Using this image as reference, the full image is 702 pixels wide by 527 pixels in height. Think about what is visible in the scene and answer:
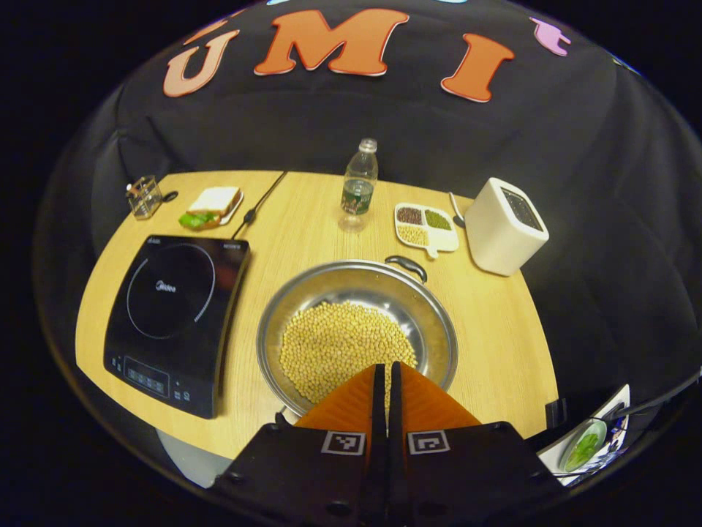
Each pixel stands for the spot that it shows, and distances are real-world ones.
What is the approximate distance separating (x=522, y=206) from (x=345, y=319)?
45.7 centimetres

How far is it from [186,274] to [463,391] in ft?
1.67

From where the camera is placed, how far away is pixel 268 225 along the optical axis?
19.15 inches

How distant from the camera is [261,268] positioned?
41.5 cm

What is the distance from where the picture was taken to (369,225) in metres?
0.51

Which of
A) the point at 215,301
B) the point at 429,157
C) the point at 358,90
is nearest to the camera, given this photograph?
the point at 215,301

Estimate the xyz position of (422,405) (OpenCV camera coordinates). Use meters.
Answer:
(0.030, 0.074, 0.084)

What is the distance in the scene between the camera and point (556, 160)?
397 mm

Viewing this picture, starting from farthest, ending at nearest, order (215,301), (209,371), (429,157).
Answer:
(429,157) → (215,301) → (209,371)

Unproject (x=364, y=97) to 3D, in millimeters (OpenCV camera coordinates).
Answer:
(13, -455, 426)

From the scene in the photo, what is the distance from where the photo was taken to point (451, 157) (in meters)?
0.53

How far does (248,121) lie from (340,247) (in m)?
0.49

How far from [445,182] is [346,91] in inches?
16.02

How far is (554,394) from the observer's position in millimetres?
260

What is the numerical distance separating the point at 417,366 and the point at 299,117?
2.202ft

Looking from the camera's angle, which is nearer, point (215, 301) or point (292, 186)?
point (215, 301)

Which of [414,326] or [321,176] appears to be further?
[321,176]

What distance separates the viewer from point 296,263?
43.2 cm

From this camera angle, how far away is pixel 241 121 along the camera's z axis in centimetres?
47.8

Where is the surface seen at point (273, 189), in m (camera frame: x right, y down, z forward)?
(-0.212, -0.223, 0.570)

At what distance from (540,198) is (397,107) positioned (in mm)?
515

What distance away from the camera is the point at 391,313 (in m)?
0.34

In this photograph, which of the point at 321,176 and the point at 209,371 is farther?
the point at 321,176
